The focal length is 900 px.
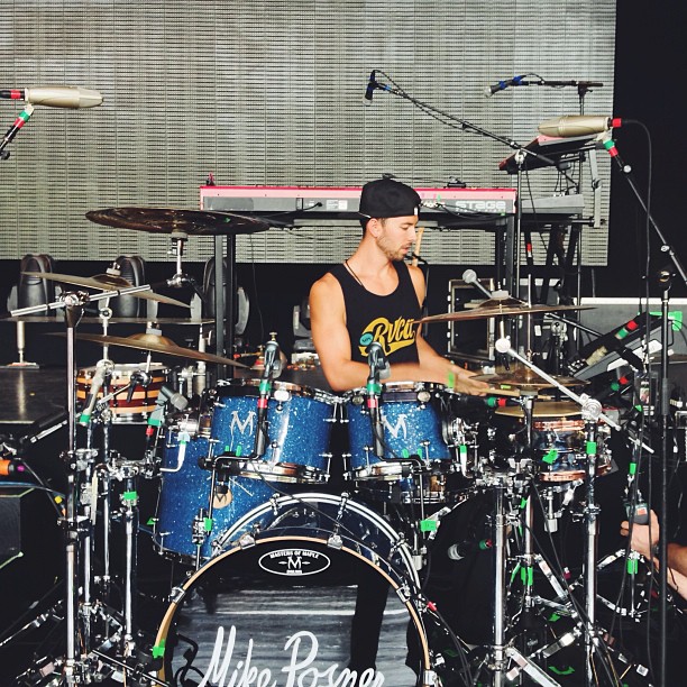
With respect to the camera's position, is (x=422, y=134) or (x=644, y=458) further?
(x=422, y=134)

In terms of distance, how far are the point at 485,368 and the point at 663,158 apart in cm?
448

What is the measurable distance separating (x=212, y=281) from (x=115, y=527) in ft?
8.51

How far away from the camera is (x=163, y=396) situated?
262 centimetres

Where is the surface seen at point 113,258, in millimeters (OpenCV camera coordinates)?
(-2015, -744, 7879)

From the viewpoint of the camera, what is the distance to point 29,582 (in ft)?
10.7

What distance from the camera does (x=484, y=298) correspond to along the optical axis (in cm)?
566

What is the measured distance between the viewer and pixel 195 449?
2711mm

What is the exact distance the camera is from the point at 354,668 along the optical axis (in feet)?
7.61

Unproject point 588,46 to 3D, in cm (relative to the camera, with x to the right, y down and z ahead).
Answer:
(205, -249, 752)

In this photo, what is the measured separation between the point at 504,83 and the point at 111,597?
10.5ft

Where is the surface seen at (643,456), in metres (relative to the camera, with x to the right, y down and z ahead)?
(1.20, 0.45, 3.59)

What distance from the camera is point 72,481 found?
2.45 m

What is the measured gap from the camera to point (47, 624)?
3332 mm

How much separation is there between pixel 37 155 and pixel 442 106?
11.7ft

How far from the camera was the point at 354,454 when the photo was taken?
264 cm

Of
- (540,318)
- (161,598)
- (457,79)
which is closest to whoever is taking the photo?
(161,598)

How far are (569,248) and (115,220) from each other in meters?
3.31

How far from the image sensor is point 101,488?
2.86m

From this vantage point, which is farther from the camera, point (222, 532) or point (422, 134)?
point (422, 134)

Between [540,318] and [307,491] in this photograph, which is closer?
[307,491]

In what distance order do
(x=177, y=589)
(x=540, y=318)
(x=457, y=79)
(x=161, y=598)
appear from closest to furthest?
(x=177, y=589) → (x=161, y=598) → (x=540, y=318) → (x=457, y=79)

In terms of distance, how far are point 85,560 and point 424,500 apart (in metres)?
1.00
